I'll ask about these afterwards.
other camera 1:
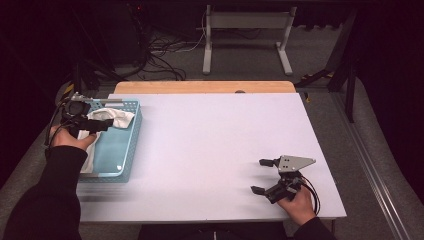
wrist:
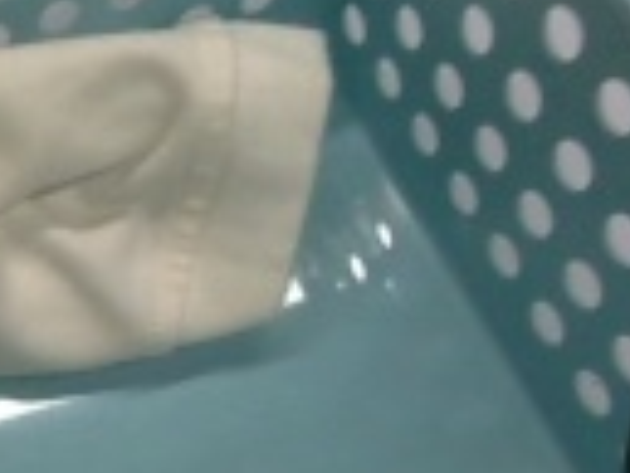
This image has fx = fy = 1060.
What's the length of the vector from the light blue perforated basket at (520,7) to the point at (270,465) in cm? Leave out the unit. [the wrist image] 9.6
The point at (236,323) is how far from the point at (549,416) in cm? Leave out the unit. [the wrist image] 6.3
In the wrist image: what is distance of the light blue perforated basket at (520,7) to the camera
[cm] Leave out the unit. 19.0
